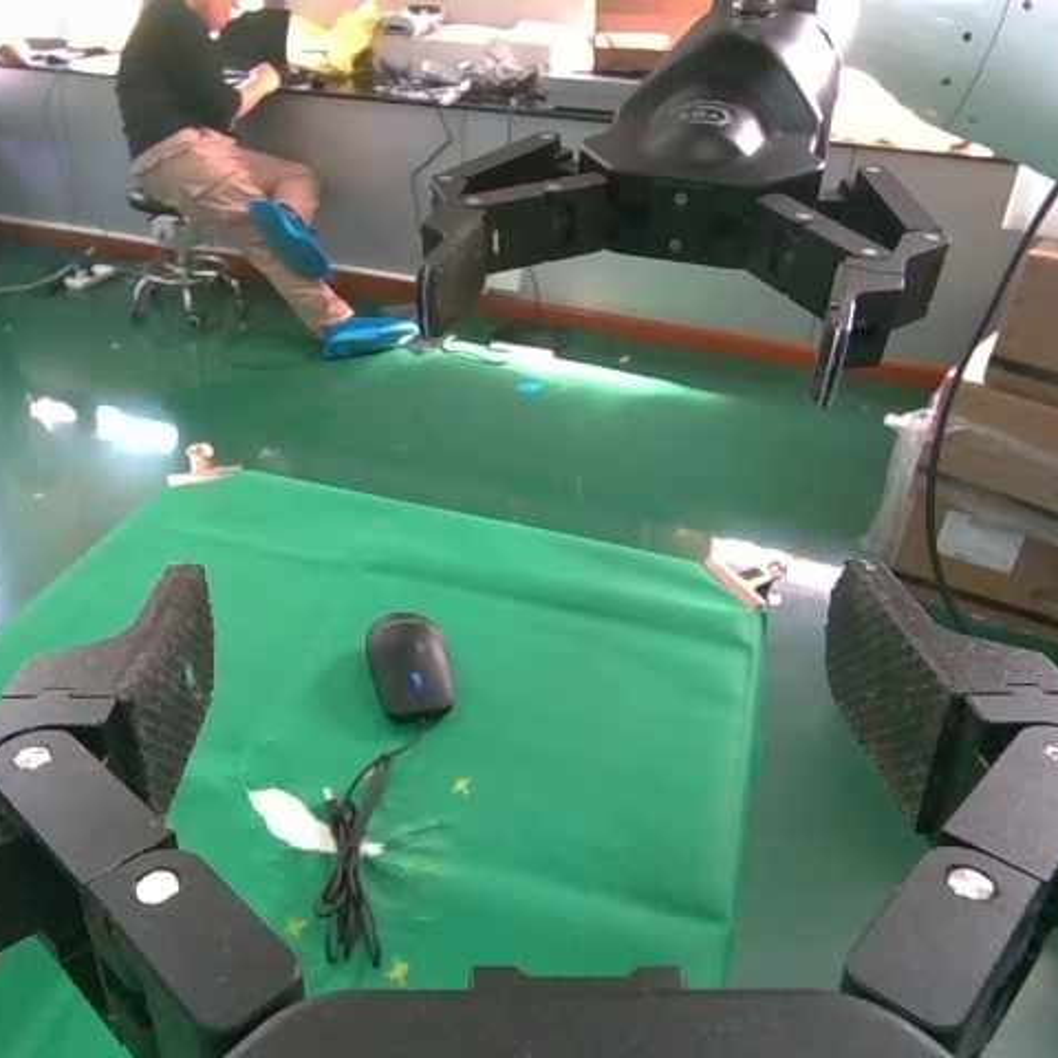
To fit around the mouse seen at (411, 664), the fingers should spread six centimetres.
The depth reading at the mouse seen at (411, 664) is seventy-four centimetres.
